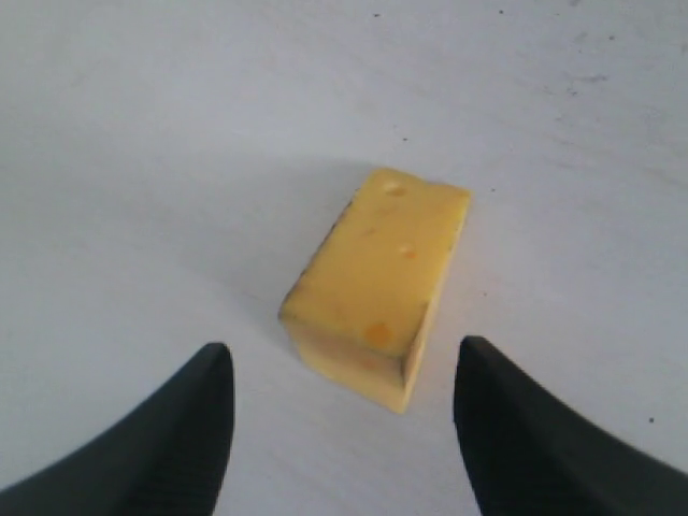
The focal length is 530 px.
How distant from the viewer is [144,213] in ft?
0.643

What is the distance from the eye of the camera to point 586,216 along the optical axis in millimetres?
156

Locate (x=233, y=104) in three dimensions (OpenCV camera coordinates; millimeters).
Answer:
(-40, -49, 195)

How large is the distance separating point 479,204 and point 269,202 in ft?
0.232

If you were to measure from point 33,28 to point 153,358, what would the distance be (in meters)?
0.156

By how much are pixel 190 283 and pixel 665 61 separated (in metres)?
0.166

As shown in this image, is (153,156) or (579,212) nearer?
(579,212)

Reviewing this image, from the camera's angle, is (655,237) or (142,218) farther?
(142,218)

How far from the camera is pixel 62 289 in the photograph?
19.8 centimetres

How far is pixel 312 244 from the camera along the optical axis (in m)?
0.176

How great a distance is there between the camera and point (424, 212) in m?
0.149

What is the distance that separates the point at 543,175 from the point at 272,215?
8.8cm

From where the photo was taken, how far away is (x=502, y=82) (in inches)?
6.74

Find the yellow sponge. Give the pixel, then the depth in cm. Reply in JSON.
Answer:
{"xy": [376, 285], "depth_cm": 13.1}

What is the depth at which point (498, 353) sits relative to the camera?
0.358ft

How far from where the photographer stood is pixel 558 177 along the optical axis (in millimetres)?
161

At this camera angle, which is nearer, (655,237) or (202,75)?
(655,237)

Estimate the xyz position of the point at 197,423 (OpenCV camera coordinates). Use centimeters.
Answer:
(-2.7, 3.5, 10.1)
